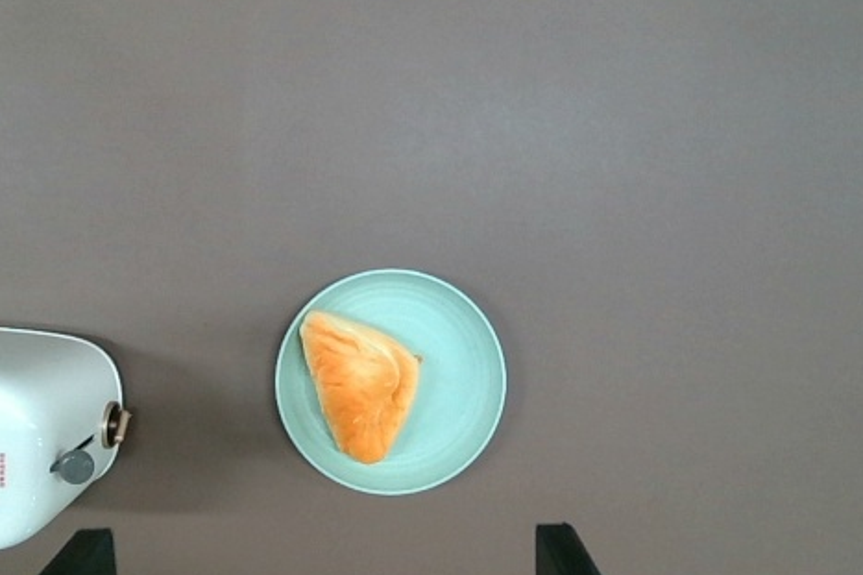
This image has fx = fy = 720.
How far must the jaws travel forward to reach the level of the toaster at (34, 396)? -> 33.6 cm
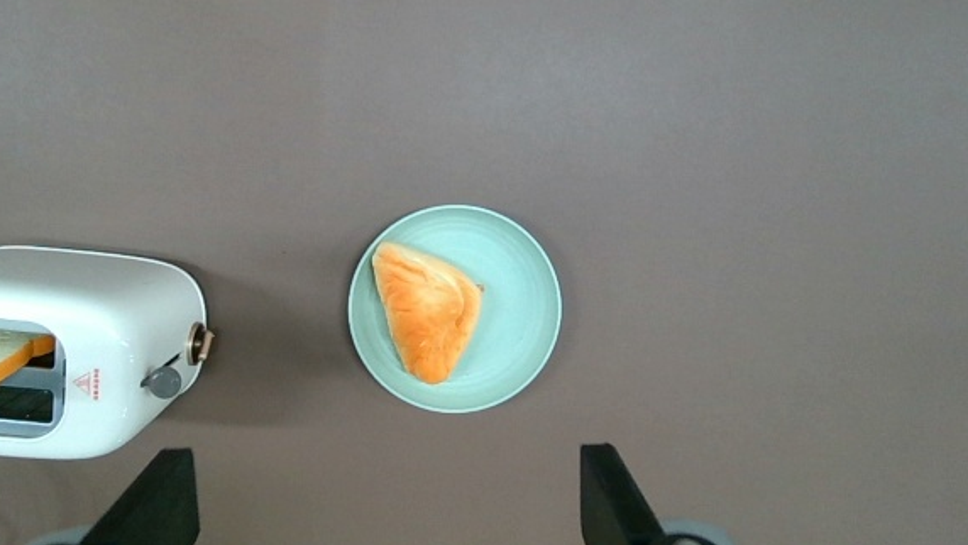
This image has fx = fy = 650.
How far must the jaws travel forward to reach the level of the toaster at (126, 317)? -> 32.8 cm
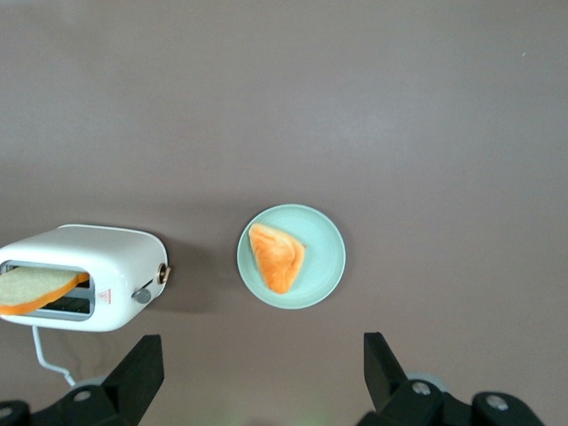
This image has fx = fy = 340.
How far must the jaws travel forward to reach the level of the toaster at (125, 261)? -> 36.7 cm
